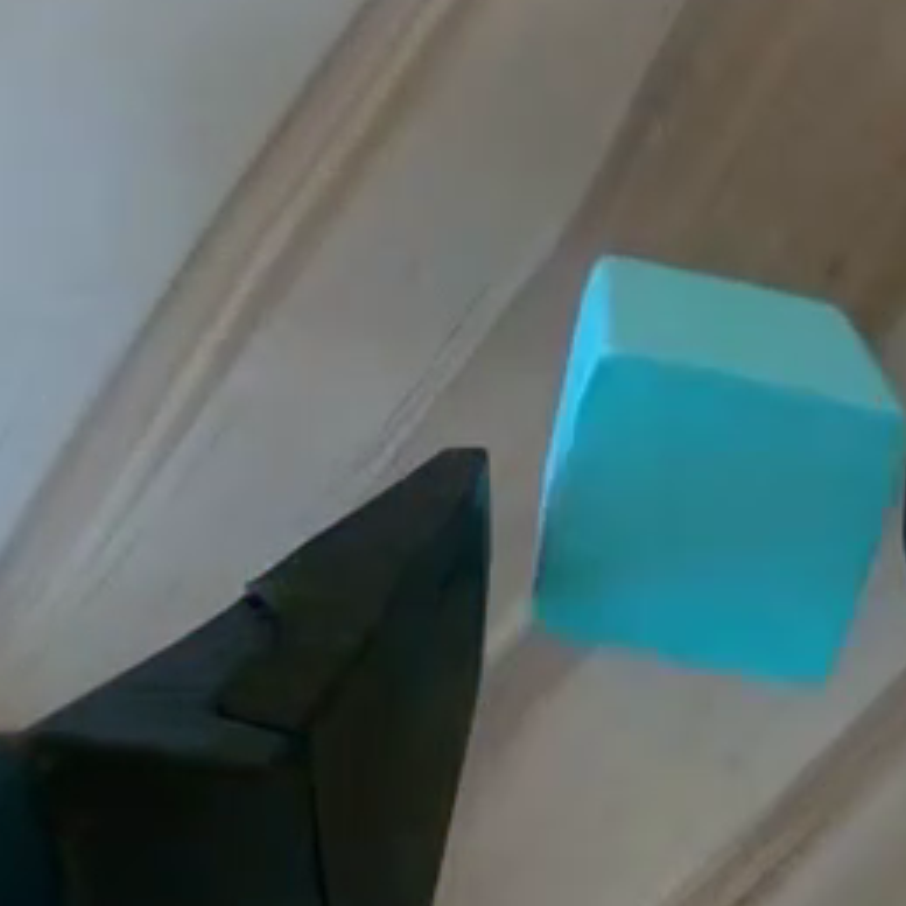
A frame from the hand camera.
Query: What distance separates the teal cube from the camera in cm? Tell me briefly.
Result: Depth: 9.8 centimeters.
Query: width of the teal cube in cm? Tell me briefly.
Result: I'd estimate 3.0 centimeters.
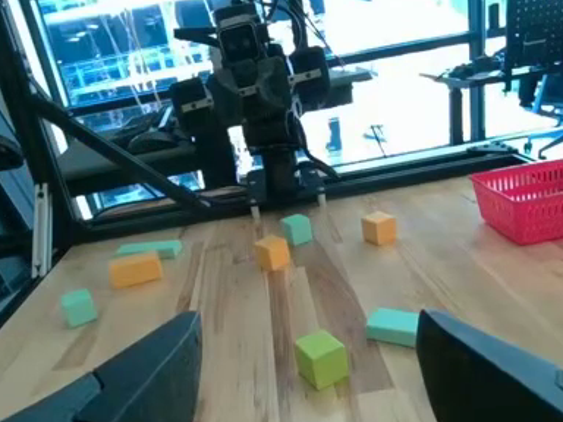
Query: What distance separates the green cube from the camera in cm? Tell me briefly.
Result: Depth: 35.5 centimeters.
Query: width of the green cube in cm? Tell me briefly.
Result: I'd estimate 3.9 centimeters.
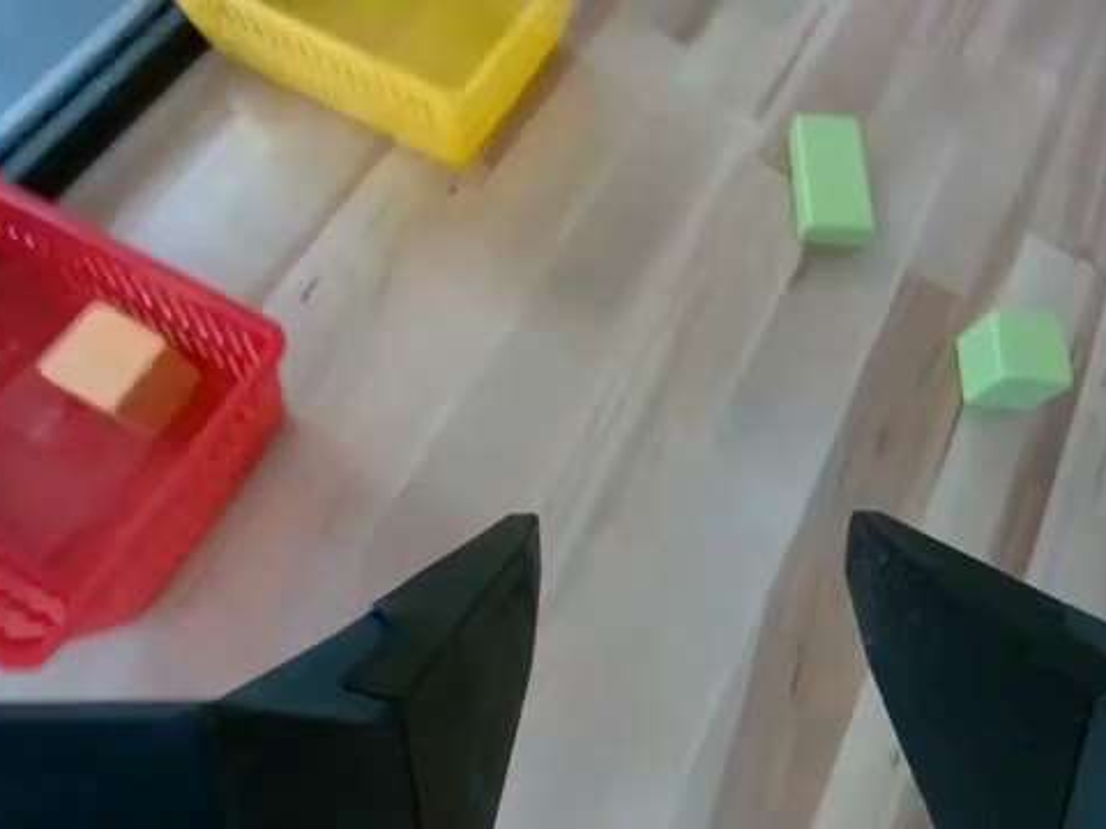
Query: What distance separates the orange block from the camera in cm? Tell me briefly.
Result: Depth: 24.1 centimeters.
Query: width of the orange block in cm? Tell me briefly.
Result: I'd estimate 3.0 centimeters.
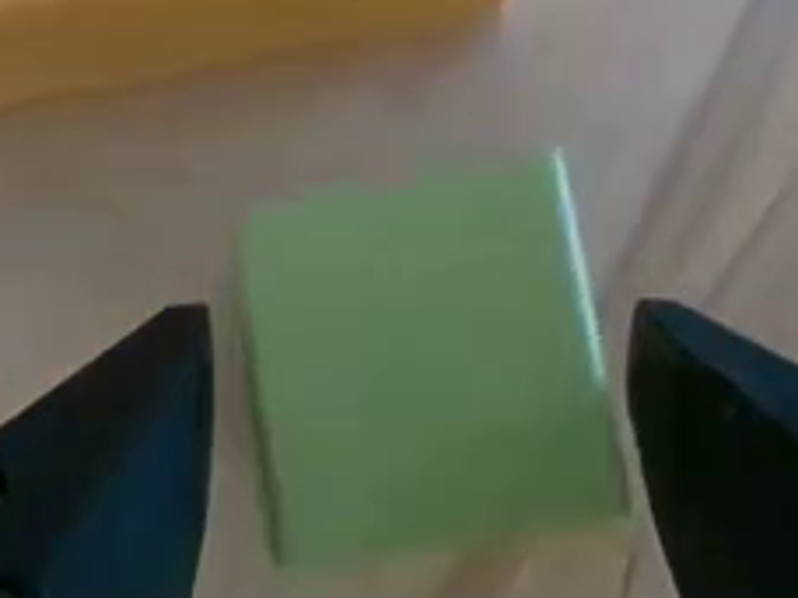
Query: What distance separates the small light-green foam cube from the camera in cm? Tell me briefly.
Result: Depth: 9.5 centimeters.
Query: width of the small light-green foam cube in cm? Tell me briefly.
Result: I'd estimate 3.0 centimeters.
